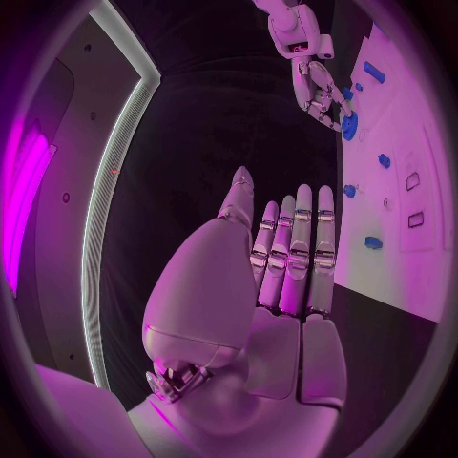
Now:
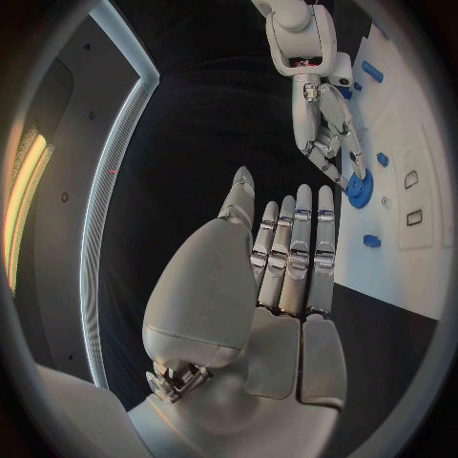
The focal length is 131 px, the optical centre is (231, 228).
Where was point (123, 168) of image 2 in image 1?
[124, 168]
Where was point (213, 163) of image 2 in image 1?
[213, 163]
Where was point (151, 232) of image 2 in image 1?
[152, 232]
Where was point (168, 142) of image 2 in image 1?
[169, 143]
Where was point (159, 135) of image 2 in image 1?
[160, 136]
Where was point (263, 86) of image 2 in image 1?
[264, 86]
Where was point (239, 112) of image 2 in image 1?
[239, 112]
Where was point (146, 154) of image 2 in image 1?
[147, 154]
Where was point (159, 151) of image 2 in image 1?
[160, 151]
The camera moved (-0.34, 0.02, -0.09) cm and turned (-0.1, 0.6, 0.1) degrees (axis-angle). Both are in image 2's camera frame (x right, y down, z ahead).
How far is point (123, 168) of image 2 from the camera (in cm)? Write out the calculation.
Same point in image 1: (124, 168)
Lens distortion: too large to triangulate
Depth ≈ 95.9 cm
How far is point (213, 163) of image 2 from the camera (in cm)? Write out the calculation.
Same point in image 1: (213, 163)
Lens distortion: too large to triangulate
Depth ≈ 62.1 cm
